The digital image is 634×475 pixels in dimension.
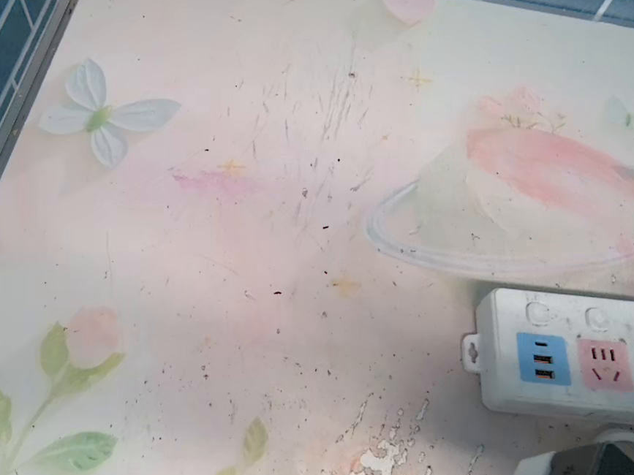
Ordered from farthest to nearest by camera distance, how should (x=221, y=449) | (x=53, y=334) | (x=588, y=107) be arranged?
(x=588, y=107) → (x=53, y=334) → (x=221, y=449)

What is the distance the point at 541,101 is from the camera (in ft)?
1.73

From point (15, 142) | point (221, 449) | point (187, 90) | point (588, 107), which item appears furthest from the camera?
point (588, 107)

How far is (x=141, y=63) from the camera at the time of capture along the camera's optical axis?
490 millimetres

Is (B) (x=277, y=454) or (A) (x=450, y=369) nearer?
(B) (x=277, y=454)

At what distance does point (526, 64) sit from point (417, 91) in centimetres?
11.9

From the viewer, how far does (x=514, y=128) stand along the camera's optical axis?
503 millimetres

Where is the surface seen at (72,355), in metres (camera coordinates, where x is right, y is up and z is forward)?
(-0.177, -0.080, 0.331)

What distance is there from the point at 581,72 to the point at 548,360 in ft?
1.04

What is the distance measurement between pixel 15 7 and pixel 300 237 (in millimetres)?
373

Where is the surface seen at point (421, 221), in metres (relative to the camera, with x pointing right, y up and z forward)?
(0.084, 0.008, 0.433)

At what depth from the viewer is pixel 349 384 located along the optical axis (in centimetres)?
34.7

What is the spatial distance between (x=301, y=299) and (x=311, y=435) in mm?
99

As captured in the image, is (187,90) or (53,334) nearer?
(53,334)

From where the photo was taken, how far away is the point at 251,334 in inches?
14.09

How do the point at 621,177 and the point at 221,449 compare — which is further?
the point at 621,177

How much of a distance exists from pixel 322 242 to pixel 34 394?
242 mm

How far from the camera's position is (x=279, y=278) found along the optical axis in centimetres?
38.6

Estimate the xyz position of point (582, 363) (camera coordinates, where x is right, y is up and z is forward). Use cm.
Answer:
(18.0, -8.4, 34.8)

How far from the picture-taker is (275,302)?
1.228 feet

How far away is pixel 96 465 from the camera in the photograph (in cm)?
29.2

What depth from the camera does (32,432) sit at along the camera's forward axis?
297 mm

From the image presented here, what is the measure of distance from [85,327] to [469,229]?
1.038 feet
